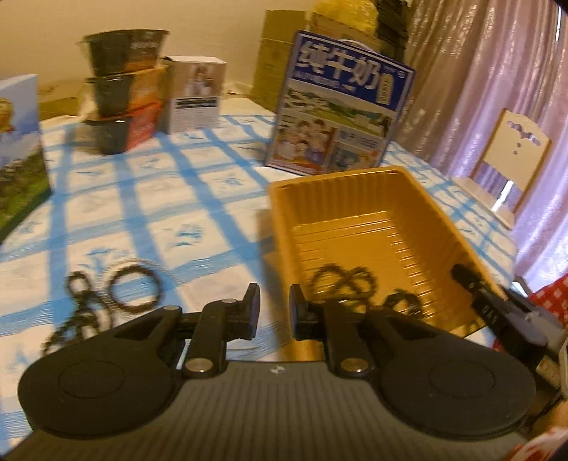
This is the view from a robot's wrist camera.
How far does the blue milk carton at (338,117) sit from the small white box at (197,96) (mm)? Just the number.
329
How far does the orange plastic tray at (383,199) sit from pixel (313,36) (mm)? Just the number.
301
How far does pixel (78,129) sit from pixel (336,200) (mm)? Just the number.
622
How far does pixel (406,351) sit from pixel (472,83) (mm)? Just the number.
1823
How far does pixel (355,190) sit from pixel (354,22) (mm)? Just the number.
1161
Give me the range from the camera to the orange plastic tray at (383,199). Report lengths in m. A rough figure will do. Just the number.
0.38
